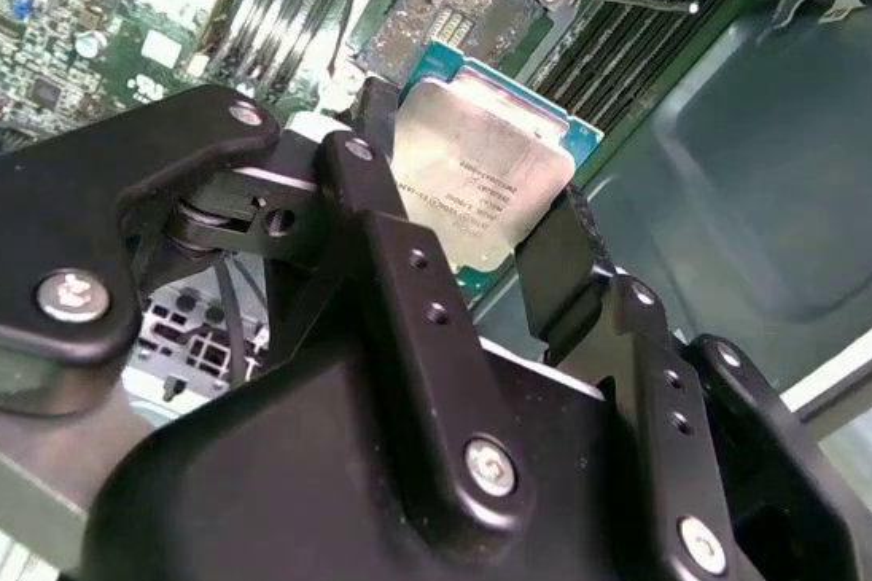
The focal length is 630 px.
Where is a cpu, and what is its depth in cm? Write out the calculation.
Pixel: (481, 185)
Endpoints: (395, 122), (544, 212)
Apparent size = sqrt((544 - 395)**2 + (212 - 122)**2) = 174 px
Physical size ~ 4.3 cm
Depth = focal length * physical size / apparent size = 630 * 4.3 / 174 = 15.6 cm
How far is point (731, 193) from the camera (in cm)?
20.6
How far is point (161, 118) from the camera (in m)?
0.096
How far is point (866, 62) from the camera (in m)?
0.183
